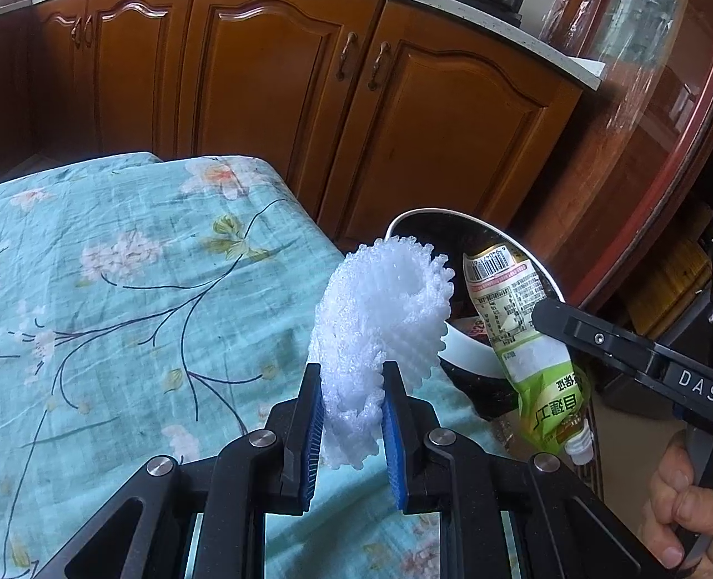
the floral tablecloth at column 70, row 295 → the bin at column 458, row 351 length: 0.29 m.
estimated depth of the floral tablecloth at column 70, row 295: 0.19 m.
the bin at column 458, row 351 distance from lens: 0.24 m.
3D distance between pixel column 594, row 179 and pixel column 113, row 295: 0.79 m.
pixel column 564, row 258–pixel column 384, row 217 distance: 0.45 m.
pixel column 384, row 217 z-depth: 0.85 m.
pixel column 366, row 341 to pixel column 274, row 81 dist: 0.76 m.
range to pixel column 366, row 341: 0.12 m.
